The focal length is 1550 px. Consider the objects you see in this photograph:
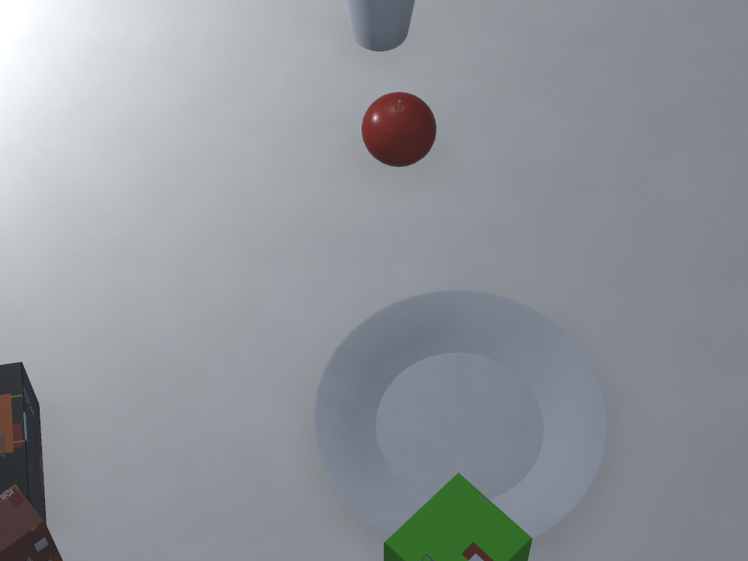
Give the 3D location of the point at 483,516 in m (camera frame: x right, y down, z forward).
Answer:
(0.075, 0.161, 1.053)

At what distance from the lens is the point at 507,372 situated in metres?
1.36

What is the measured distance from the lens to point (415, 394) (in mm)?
1348

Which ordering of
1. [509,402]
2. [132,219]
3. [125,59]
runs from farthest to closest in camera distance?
[125,59] → [132,219] → [509,402]

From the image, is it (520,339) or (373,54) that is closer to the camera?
(520,339)

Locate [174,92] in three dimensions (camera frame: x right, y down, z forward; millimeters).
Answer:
(-197, -186, 1531)

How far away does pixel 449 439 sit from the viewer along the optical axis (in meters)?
1.32

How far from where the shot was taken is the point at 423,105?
1449 millimetres

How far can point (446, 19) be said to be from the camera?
5.184 ft

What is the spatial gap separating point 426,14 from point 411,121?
19.7cm

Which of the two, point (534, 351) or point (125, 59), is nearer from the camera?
point (534, 351)

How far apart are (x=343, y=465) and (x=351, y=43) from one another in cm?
47.7

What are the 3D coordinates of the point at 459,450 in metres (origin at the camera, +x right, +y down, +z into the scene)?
(0.073, 0.145, 1.319)

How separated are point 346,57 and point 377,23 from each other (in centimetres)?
5.8

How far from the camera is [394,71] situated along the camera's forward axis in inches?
60.81

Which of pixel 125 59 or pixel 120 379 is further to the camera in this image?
pixel 125 59

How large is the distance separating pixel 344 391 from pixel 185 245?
0.725ft

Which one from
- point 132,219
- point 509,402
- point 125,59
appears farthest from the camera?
point 125,59

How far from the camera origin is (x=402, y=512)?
128.0 cm

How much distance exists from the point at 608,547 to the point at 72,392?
48.1cm

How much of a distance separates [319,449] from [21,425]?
24.5 centimetres

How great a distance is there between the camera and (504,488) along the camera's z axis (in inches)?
51.19

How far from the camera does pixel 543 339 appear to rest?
1361 millimetres
